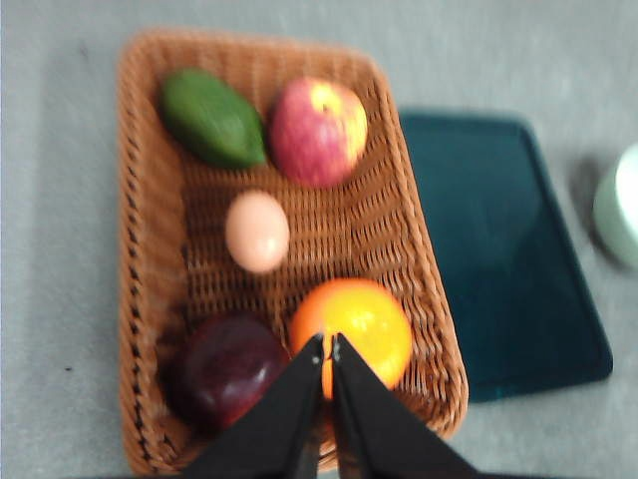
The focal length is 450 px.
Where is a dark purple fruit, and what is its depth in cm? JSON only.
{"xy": [224, 367], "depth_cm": 24.0}
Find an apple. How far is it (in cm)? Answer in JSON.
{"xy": [319, 131], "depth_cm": 30.6}
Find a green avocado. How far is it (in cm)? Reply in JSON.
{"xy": [212, 119], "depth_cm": 30.5}
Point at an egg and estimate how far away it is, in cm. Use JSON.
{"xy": [257, 231], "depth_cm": 29.7}
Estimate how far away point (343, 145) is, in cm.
31.5
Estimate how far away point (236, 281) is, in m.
0.321
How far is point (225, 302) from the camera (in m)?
0.314
